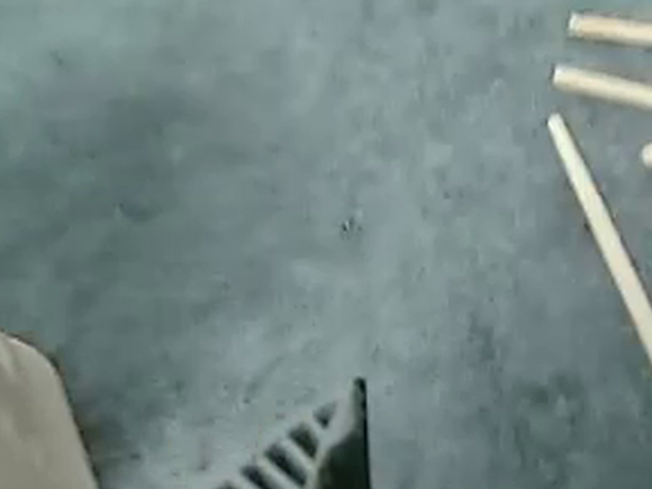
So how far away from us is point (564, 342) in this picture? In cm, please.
23.8 cm
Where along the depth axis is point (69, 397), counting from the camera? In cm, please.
24.7 cm
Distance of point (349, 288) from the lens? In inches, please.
9.9 in
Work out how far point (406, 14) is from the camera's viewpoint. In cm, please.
29.2 cm
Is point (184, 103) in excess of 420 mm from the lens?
No
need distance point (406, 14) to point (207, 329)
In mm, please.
108 mm
